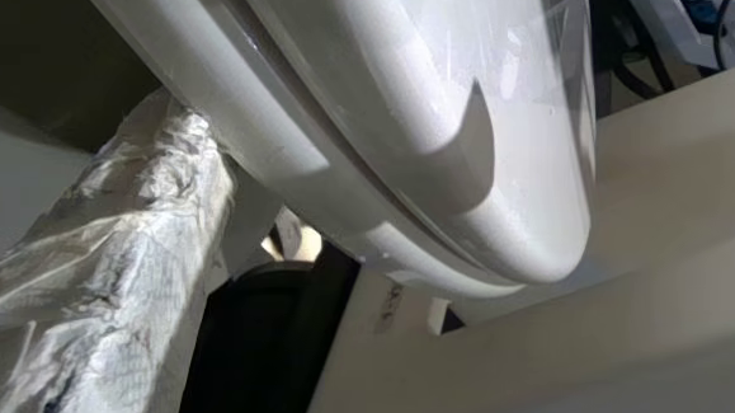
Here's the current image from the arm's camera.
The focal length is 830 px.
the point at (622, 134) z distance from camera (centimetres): 35.5
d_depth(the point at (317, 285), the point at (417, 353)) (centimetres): 10.6
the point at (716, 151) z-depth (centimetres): 30.2
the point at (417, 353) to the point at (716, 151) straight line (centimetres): 14.5
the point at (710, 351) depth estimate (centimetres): 24.9
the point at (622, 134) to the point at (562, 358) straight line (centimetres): 11.9
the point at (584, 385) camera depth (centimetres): 27.3
